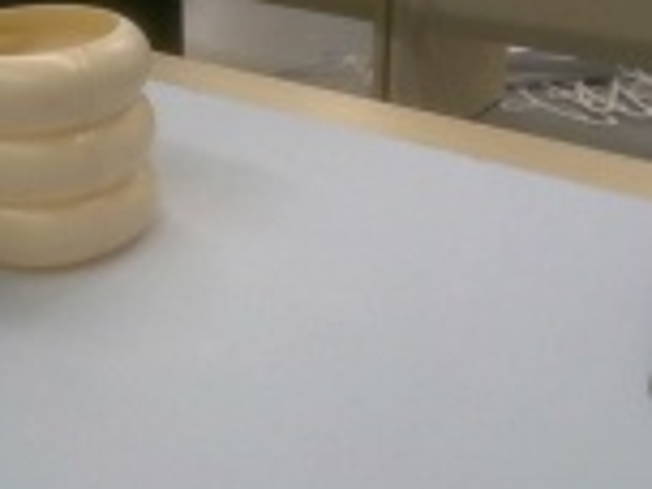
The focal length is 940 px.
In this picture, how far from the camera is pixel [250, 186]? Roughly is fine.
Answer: Around 48 centimetres.
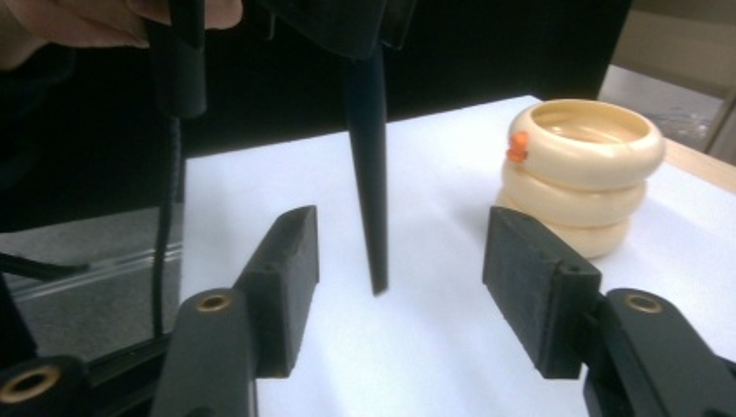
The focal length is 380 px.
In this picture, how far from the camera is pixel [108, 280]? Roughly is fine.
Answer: Around 118 centimetres.
